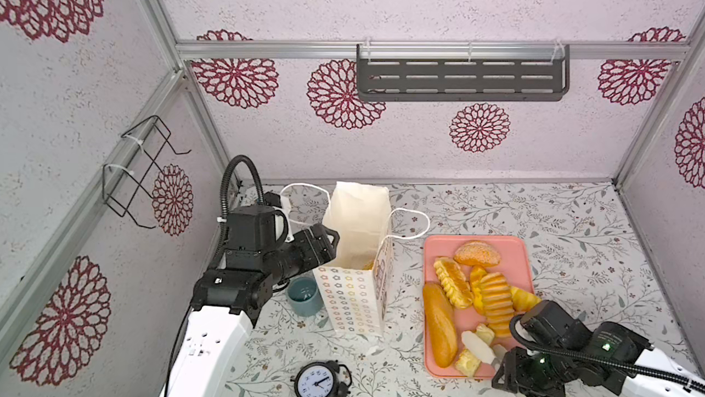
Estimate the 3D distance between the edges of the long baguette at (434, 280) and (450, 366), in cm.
19.3
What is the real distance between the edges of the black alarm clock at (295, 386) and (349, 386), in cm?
11.0
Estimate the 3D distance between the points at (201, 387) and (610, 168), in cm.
121.3
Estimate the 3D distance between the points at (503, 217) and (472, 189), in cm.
13.7
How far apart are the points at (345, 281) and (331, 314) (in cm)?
14.8
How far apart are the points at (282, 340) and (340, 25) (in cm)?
72.2
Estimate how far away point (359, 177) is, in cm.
126.4
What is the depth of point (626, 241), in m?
1.106
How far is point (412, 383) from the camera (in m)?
0.860
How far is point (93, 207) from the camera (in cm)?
68.2
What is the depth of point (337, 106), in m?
1.086
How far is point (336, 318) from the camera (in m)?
0.884
